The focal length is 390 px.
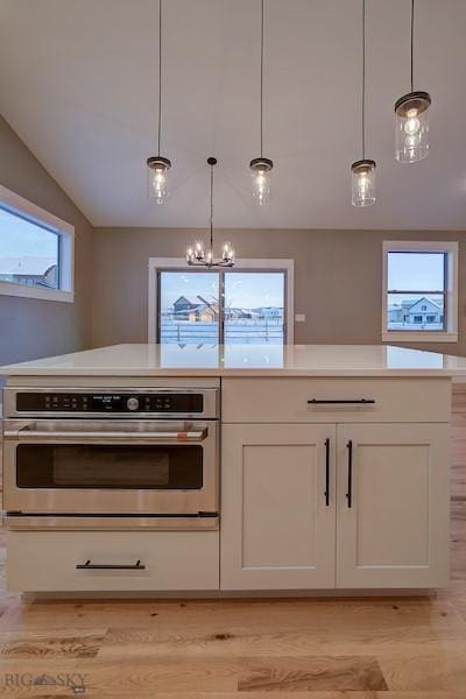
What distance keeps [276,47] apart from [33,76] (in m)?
2.16

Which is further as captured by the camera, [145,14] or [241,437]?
[145,14]

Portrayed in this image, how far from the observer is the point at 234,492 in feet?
4.34

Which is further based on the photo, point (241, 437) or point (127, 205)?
point (127, 205)

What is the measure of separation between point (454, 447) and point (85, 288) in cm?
507

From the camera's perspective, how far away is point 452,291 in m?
6.02

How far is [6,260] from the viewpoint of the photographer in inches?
161

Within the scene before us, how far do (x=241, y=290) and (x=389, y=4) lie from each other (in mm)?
3772

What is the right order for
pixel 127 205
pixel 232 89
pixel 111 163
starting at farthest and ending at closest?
pixel 127 205 → pixel 111 163 → pixel 232 89

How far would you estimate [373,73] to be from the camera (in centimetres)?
338

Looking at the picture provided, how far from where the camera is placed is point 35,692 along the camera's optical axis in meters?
1.08

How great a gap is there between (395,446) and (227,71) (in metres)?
3.49

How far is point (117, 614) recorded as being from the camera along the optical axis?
136 centimetres

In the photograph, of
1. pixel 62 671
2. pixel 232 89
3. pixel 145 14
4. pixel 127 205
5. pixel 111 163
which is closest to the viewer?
pixel 62 671

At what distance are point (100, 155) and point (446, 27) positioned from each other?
11.5 feet

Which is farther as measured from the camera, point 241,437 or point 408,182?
point 408,182

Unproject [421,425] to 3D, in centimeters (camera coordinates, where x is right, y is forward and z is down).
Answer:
(64, 132, 26)

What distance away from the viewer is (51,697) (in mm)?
1064

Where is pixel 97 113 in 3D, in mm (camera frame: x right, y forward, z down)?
(-1349, 3840, -2344)

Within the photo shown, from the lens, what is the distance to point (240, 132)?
4078 millimetres

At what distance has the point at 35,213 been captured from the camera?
14.5ft

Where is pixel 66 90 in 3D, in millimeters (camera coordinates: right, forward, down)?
(-1544, 3594, -2411)

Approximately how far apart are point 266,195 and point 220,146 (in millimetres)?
1882
